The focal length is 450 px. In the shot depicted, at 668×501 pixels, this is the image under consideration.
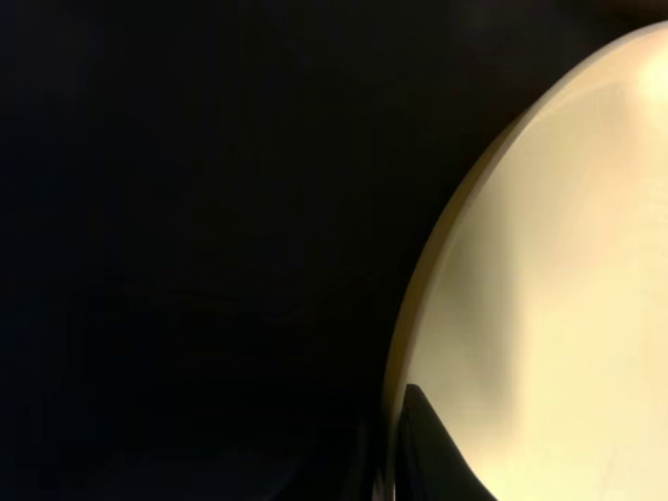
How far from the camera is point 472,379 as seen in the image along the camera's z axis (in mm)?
107

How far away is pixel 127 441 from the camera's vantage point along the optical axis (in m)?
0.080

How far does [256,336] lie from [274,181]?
0.030 m

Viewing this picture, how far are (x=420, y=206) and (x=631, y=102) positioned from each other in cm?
7.5

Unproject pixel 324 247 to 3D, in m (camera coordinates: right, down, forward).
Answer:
(-0.002, -0.001, 0.092)

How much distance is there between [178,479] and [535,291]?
0.090 meters

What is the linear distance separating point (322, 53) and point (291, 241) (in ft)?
0.119

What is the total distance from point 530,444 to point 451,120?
8.8cm

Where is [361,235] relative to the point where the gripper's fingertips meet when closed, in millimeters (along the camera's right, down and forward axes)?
(-2, -37, 1)

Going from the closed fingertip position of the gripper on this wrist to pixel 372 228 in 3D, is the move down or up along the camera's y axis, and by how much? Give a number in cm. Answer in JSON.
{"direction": "up", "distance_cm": 3.9}

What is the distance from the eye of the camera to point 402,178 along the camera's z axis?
9.9 cm

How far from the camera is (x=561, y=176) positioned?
112mm

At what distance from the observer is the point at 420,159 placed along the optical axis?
0.329 feet

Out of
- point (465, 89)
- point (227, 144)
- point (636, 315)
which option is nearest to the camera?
point (227, 144)

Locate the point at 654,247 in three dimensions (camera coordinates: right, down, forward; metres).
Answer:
(0.100, -0.001, 0.131)

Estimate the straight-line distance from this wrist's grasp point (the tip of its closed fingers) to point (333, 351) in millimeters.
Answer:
15

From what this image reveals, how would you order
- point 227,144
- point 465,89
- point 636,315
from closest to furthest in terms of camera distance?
point 227,144
point 465,89
point 636,315

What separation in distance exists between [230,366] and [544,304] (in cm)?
8.0

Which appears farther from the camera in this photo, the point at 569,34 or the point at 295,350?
the point at 569,34

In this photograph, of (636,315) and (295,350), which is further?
(636,315)

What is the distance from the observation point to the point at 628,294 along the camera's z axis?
12.7 centimetres

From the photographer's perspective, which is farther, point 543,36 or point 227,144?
point 543,36

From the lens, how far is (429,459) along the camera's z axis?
2.42 inches

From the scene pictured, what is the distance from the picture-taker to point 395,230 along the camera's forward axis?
0.100 metres

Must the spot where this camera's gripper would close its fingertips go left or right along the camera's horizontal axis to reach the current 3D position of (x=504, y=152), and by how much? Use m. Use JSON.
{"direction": "right", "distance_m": 0.033}

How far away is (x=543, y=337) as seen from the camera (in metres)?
0.116

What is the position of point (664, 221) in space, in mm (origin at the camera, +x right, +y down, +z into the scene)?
(104, -9, 132)
